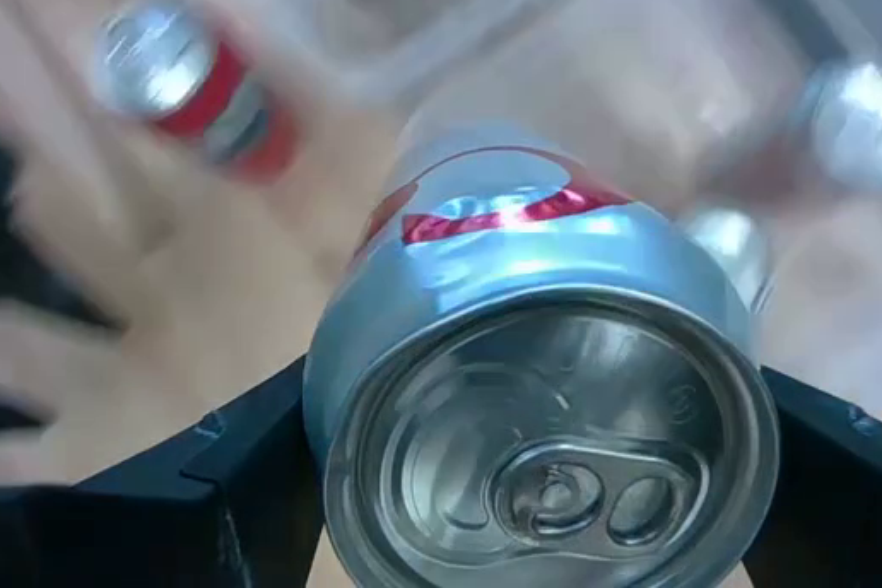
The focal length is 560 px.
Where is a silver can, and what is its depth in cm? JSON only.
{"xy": [547, 383], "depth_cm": 7.3}
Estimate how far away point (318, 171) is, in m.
0.37
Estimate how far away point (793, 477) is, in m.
0.08
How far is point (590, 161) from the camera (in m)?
0.37
